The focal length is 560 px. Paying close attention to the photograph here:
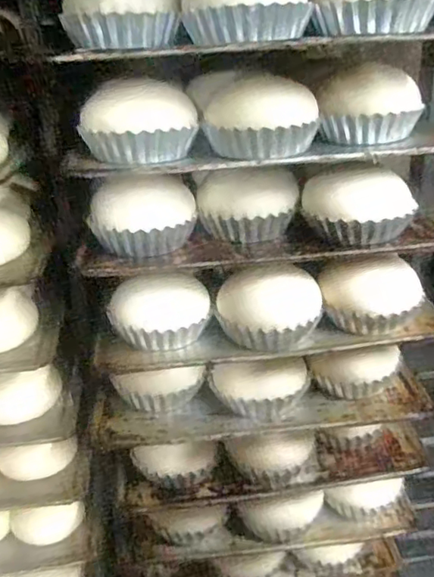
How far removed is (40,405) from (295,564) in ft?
1.22

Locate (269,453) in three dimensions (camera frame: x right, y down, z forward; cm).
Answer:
(5.2, 16.4, 55.2)

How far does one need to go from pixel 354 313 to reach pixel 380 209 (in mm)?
96

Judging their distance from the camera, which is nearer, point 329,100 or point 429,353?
point 329,100

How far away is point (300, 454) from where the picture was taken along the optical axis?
1.857 feet

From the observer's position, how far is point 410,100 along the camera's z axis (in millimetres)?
476

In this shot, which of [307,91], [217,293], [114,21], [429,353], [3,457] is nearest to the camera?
[114,21]

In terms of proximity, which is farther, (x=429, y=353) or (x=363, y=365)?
(x=429, y=353)

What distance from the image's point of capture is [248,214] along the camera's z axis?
497mm

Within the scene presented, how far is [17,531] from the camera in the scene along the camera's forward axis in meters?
0.62

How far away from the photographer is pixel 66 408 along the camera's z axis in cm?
57.1

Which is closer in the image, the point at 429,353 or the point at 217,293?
the point at 217,293

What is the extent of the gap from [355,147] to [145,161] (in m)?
0.18

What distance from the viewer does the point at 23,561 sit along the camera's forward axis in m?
0.60

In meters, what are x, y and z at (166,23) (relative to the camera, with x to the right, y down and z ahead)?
(-0.039, -0.203, 0.427)

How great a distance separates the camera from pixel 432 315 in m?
0.53

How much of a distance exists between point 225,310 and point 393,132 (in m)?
0.21

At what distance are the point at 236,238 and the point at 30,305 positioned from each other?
21.1 cm

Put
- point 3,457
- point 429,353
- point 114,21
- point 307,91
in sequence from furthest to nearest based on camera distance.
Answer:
point 429,353 → point 3,457 → point 307,91 → point 114,21

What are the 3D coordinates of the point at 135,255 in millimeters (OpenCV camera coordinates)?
(-71, -28, 483)

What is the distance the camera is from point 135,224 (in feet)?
1.54

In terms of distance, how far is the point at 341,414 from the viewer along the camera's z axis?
0.55m

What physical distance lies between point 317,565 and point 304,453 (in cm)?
18.1
